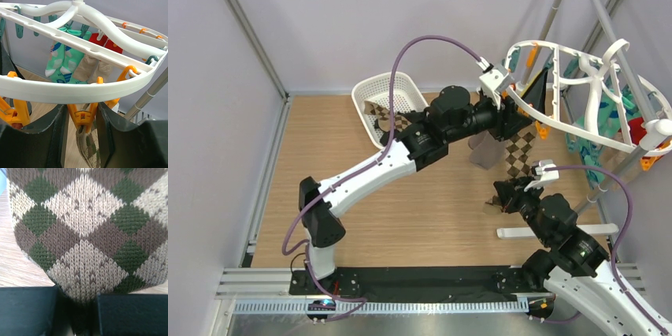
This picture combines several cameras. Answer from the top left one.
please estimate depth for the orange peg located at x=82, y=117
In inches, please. 5.0 inches
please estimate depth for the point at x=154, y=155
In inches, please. 1.3 inches
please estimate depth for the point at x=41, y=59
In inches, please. 26.8 inches
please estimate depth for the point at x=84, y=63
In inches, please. 21.3 inches
